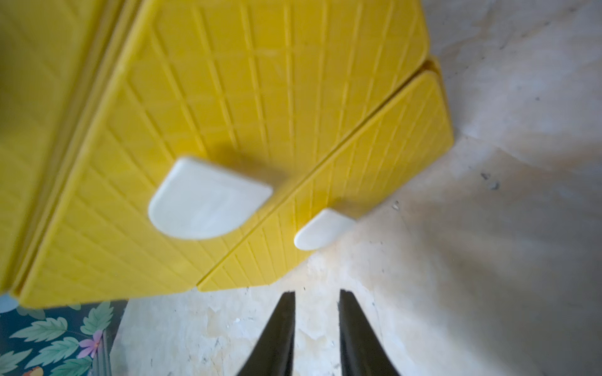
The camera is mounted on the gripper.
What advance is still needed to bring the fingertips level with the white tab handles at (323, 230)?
about 4.2 centimeters

